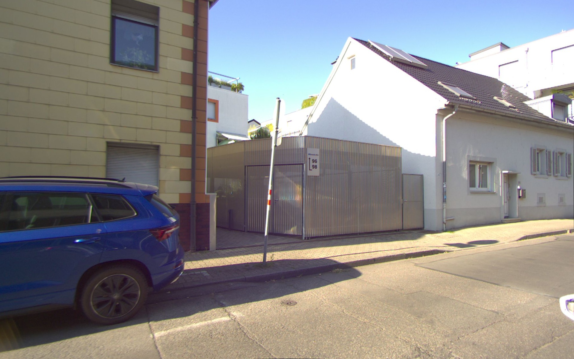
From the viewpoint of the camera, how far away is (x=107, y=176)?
631 centimetres

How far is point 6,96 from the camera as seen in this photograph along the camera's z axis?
5340 millimetres

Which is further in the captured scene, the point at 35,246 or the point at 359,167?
the point at 359,167

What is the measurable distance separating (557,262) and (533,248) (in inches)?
79.9

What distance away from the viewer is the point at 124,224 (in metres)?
3.51

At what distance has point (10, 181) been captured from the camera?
532cm

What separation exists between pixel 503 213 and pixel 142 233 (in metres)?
15.6

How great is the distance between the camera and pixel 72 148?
5.79 metres

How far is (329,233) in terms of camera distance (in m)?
9.12

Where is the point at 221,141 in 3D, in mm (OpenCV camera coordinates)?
(-6367, -3668, 27880)

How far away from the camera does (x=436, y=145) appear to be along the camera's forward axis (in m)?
11.3

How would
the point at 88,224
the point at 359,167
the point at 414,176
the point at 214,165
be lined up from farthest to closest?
the point at 414,176, the point at 214,165, the point at 359,167, the point at 88,224

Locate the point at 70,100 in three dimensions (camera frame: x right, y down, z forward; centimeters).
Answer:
(-431, -153, 581)

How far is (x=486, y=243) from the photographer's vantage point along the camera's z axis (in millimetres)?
9493

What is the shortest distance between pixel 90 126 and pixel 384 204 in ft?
29.3

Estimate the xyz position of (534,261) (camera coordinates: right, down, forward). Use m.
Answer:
(5.68, 1.76, 6.81)

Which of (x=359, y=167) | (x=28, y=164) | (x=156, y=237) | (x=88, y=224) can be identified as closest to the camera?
(x=88, y=224)

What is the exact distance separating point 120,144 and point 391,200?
867cm

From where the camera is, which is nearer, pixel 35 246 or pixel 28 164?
pixel 35 246

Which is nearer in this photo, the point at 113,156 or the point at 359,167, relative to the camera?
the point at 113,156

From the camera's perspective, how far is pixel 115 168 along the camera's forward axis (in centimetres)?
640

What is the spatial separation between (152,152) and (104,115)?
3.73 feet

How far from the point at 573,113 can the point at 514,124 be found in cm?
1064
